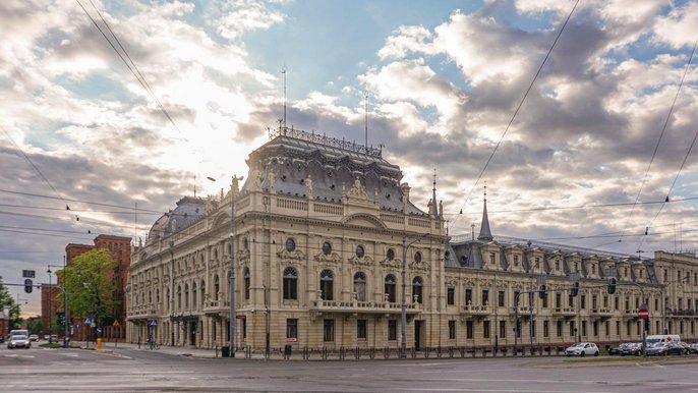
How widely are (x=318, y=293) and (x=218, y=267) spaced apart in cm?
1135

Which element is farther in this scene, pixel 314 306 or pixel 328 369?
pixel 314 306

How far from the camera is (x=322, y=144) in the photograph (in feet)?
242

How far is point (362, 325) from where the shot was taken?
67.1 metres

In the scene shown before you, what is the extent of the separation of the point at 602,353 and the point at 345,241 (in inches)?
1082

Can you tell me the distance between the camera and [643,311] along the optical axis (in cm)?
5347

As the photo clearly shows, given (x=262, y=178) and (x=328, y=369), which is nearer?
(x=328, y=369)

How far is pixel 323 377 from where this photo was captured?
28984mm

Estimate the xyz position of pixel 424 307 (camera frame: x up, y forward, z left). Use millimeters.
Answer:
(-11717, 72688, -7972)

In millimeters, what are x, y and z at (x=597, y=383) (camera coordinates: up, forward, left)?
(-6985, 25859, -9308)

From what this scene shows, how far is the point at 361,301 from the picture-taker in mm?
66875

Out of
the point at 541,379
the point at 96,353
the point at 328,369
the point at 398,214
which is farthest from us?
the point at 398,214

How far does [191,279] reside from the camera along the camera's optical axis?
76375 millimetres

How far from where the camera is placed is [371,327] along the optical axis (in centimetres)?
6738

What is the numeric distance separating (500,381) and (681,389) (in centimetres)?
642

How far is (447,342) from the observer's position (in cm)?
7475

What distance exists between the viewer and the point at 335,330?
64.6 metres

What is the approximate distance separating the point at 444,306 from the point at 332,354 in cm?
2069

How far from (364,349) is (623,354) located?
24315mm

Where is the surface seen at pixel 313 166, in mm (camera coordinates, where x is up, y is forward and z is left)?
(3045, 70125, 3562)

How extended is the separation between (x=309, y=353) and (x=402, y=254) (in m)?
16.8

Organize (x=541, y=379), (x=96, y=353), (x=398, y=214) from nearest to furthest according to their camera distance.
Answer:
(x=541, y=379)
(x=96, y=353)
(x=398, y=214)

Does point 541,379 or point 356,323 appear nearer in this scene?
point 541,379
